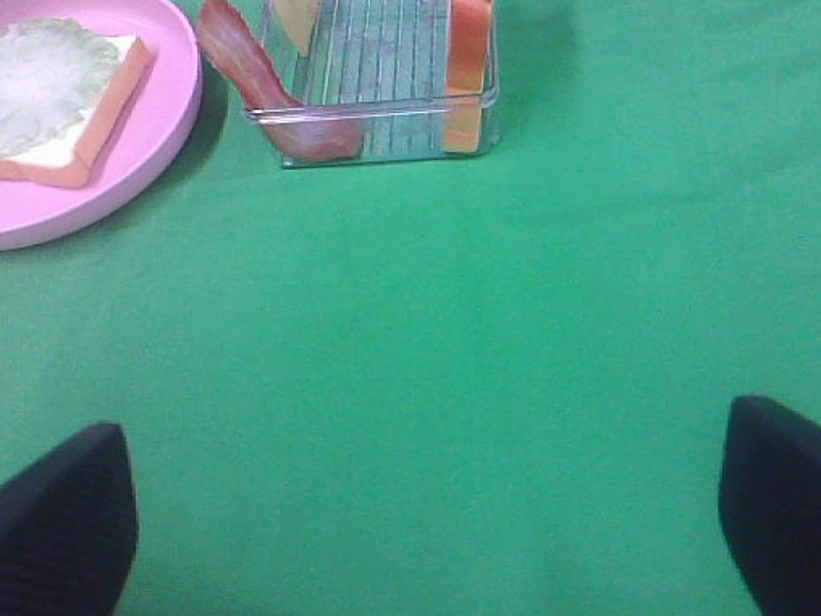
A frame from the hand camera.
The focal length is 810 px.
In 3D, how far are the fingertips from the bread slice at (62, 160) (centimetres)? 37.5 cm.
